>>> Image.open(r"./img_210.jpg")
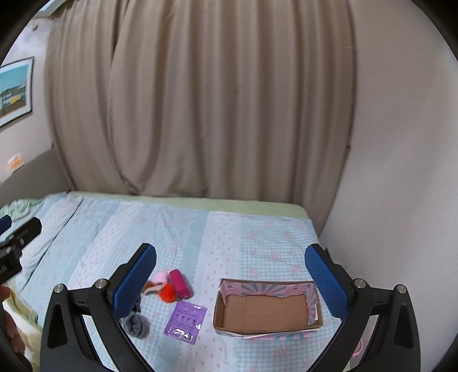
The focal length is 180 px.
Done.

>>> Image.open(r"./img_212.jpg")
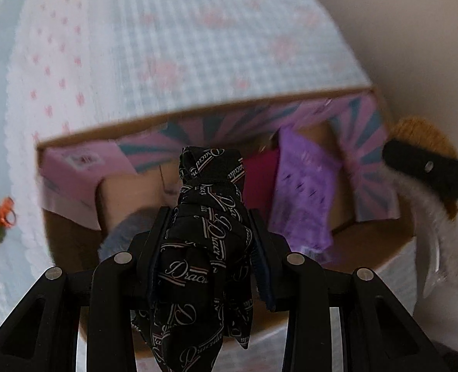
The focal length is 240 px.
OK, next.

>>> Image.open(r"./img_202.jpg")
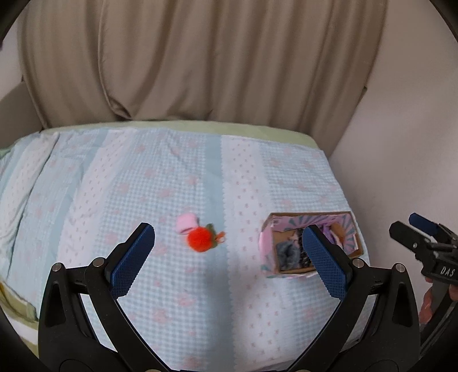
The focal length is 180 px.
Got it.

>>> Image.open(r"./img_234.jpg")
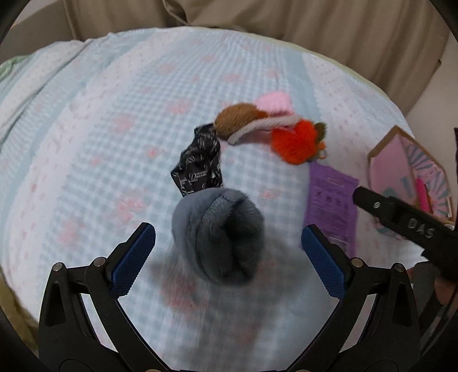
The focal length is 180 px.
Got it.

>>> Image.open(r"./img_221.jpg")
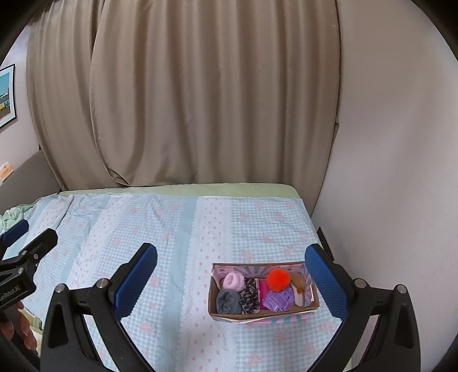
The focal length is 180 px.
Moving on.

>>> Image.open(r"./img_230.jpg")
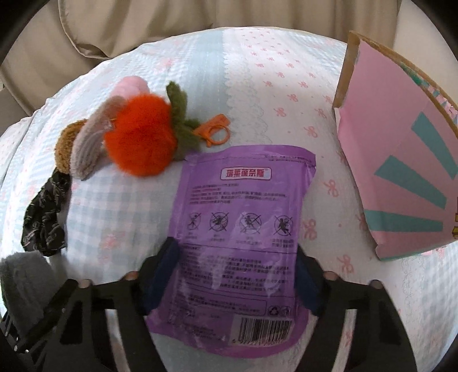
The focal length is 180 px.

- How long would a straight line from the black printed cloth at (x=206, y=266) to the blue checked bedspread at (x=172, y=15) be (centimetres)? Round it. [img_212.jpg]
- approx 43 centimetres
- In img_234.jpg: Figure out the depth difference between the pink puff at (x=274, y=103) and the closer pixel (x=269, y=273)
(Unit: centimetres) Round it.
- The pink puff at (x=274, y=103) sits 7 centimetres further back.
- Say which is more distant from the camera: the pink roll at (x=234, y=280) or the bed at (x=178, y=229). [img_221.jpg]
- The more distant is the bed.
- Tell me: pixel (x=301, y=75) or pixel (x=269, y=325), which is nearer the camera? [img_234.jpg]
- Pixel (x=269, y=325), it seems.
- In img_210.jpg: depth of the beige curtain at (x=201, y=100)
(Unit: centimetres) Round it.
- Roughly 82 centimetres from the viewpoint.
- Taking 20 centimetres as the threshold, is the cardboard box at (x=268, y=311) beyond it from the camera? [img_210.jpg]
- yes
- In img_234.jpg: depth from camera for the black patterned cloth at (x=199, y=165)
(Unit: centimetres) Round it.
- It's about 24 centimetres away.
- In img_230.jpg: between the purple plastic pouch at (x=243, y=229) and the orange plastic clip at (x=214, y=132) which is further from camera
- The orange plastic clip, by depth.
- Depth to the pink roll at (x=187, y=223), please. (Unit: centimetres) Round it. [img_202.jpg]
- Depth: 58 centimetres.
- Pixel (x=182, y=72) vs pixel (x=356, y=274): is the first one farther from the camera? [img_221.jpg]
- yes
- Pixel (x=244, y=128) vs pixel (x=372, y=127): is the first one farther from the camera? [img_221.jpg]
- yes
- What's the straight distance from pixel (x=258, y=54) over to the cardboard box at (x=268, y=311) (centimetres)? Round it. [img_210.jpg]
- About 105 centimetres apart.
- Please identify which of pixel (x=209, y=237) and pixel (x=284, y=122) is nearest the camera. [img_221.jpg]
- Pixel (x=209, y=237) sits closer.
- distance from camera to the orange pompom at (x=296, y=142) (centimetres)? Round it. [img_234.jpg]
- It's 27 centimetres away.
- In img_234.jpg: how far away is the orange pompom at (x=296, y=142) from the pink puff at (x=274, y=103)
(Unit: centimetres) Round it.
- That's roughly 8 centimetres.
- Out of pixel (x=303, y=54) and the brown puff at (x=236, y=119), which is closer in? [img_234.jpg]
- That would be the brown puff at (x=236, y=119).
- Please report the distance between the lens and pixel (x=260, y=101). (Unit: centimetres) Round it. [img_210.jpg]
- 77 centimetres or so.
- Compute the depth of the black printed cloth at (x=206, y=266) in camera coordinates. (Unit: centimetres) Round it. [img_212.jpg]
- Looks like 9 centimetres.
